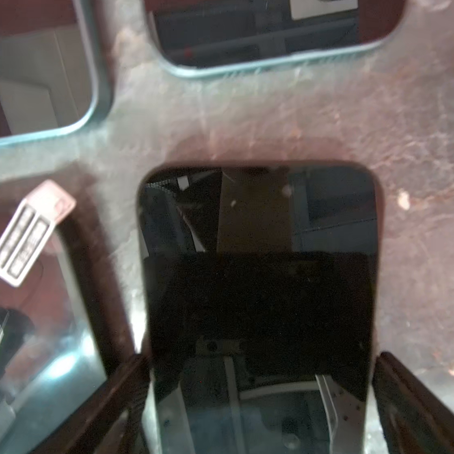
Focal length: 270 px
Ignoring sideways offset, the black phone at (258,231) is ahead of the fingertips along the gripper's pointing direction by 1cm.
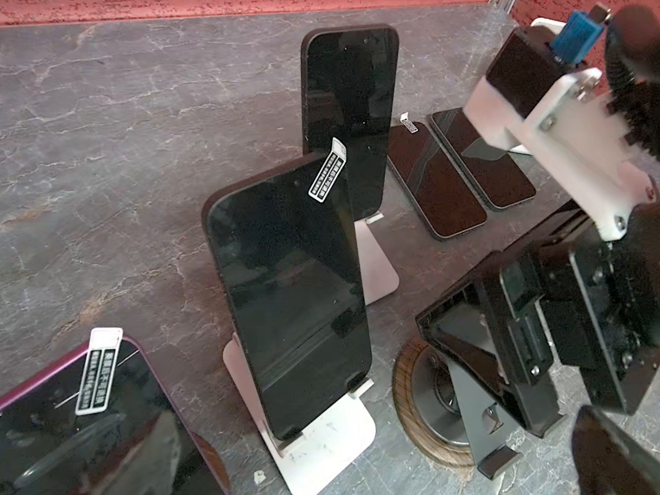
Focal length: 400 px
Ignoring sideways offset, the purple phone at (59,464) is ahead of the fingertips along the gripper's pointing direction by 3cm.
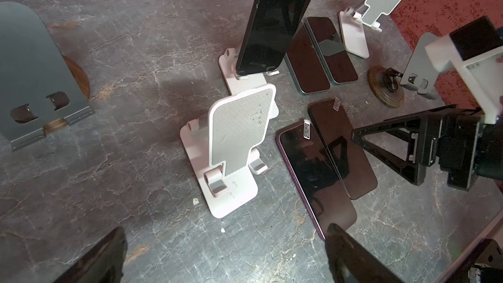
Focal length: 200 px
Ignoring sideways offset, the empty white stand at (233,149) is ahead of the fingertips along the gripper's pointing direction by 10cm.
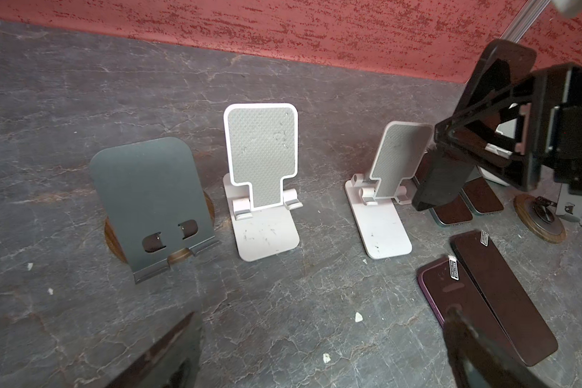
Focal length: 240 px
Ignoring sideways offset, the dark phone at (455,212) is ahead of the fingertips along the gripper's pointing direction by 25cm.
